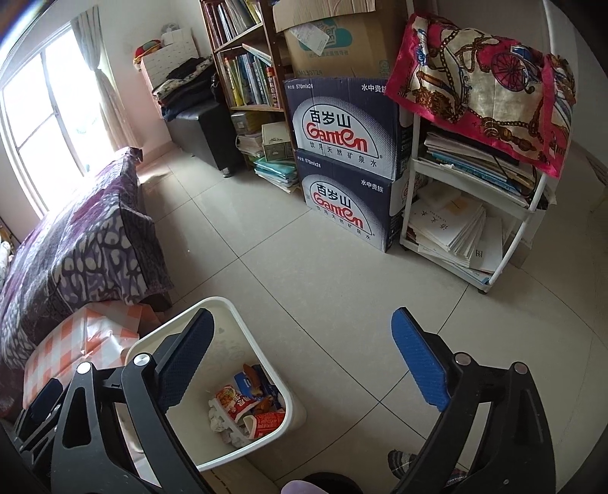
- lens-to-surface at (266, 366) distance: 9.7 inches.
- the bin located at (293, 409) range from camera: 8.2 inches.
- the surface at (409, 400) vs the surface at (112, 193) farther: The surface at (112, 193).
